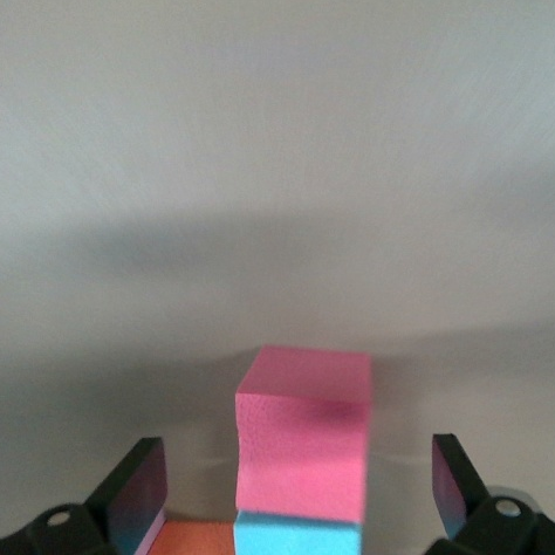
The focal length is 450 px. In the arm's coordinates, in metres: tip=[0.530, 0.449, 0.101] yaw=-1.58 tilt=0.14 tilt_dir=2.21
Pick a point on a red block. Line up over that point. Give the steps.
Red block: pixel (303, 433)
Going straight down, the gripper lands at: (315, 392)
Gap right in the image ≈ -0.005 m
Gap up in the image ≈ -0.016 m
Image right, in the arm's axes = (cos(yaw), sin(yaw)) = (cos(-1.58), sin(-1.58)) = (-0.009, -1.000)
Image up, in the arm's axes = (-sin(yaw), cos(yaw)) = (1.000, -0.009)
Move = gap right × image right + gap up × image up = -0.005 × (-0.009, -1.000) + (-0.016) × (1.000, -0.009) = (-0.016, 0.005) m
Goal = tip + move = (0.530, 0.449) + (-0.016, 0.005) = (0.514, 0.454) m
Distance to move = √((-0.016)² + 0.005²) = 0.017 m
Lined up before moving (within 0.02 m)? 0.017 < 0.02, so yes
